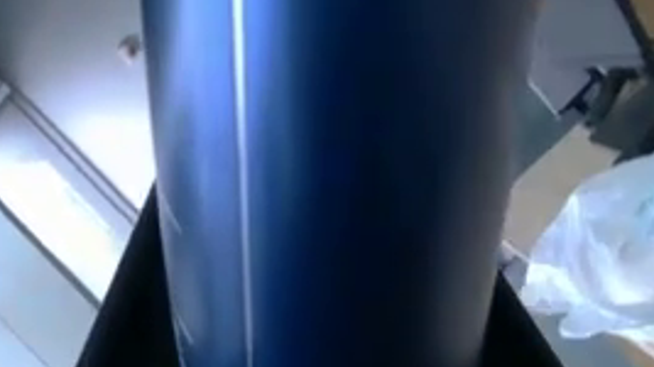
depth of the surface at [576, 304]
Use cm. 74cm
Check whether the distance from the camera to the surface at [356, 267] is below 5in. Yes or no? yes
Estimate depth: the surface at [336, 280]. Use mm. 57mm
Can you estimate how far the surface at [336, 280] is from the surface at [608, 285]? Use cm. 70cm
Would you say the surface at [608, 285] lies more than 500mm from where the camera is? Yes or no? yes
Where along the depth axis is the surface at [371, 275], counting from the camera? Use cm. 6cm
